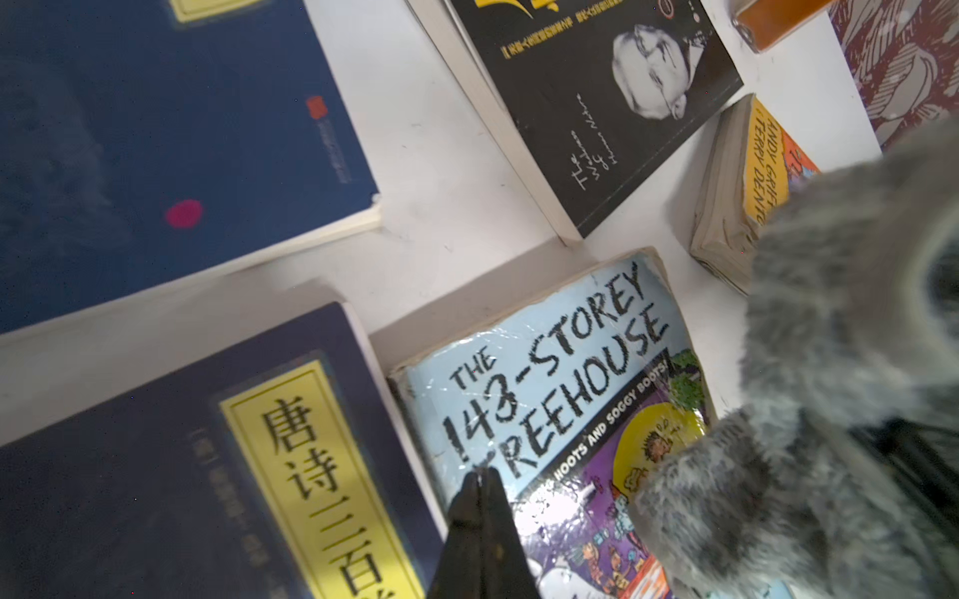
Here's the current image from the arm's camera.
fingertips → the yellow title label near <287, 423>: 6cm
